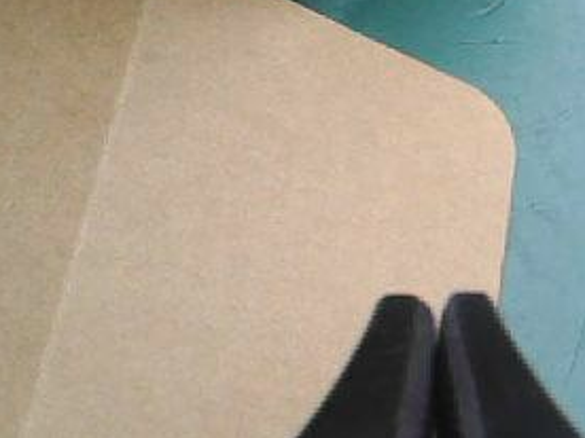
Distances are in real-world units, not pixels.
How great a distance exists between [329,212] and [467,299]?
13.4cm

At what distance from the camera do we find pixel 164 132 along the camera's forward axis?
0.257 m

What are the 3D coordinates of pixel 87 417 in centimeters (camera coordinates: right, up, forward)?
(-4.3, -4.2, 23.8)

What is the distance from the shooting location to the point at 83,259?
0.248 meters

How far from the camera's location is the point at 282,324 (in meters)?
0.242

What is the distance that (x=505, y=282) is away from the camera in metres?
0.245

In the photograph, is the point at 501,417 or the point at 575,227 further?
the point at 575,227

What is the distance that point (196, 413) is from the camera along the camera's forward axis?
237 mm

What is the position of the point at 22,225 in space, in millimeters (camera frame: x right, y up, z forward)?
(-61, -1, 251)

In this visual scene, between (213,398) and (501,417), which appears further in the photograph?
(213,398)

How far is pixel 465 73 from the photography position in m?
0.261

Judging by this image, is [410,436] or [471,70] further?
[471,70]

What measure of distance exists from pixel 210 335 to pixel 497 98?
0.090 m

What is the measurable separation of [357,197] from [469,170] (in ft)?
0.093

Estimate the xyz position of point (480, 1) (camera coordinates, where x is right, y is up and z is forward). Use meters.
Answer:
(0.049, 0.057, 0.268)

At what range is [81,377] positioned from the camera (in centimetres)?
24.1

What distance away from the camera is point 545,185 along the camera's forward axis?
0.252 metres

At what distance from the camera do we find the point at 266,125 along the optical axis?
25.7 cm

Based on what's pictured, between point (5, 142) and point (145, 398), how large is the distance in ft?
0.228

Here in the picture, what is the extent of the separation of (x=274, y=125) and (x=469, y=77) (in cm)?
5.1
